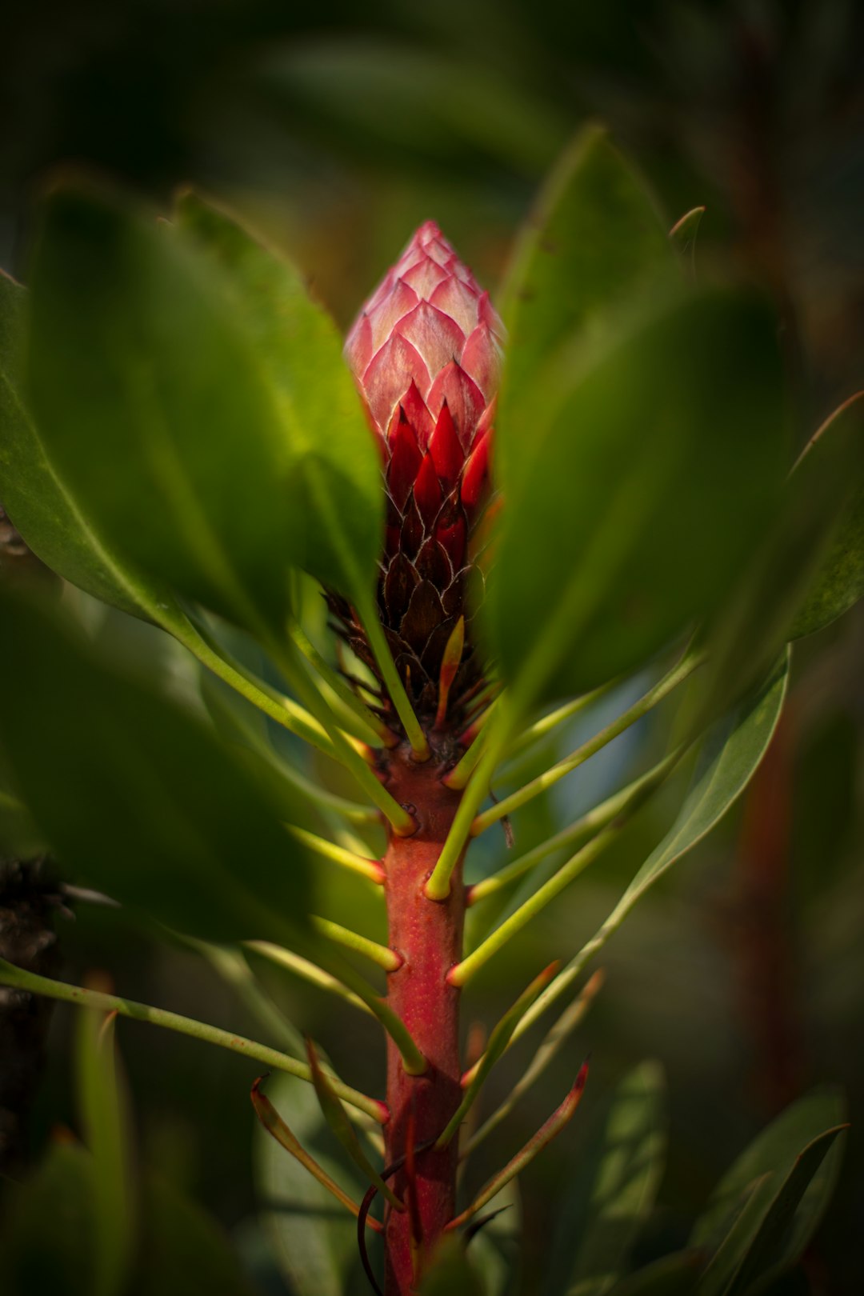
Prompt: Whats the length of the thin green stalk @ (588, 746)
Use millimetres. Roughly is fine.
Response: ~58mm

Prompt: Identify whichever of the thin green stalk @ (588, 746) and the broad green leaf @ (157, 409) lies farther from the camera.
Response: The thin green stalk

